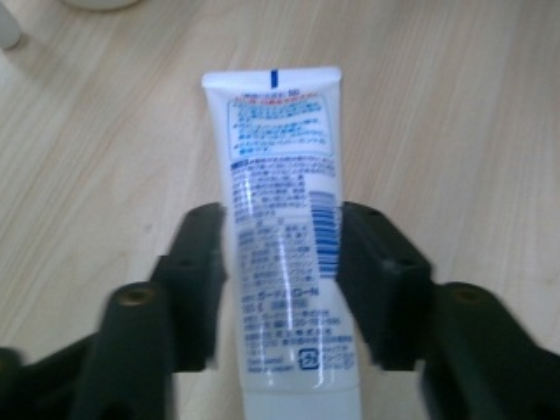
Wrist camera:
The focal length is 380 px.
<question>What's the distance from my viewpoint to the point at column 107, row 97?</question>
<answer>17.4 centimeters</answer>
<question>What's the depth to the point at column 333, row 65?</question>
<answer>18.6 centimeters</answer>
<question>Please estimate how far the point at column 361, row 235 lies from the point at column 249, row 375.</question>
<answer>5.7 centimeters</answer>
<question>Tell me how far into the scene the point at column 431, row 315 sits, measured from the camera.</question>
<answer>7.2 centimeters</answer>
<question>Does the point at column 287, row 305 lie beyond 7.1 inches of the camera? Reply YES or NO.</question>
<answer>NO</answer>
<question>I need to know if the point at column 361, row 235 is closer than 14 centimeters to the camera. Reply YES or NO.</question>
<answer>YES</answer>
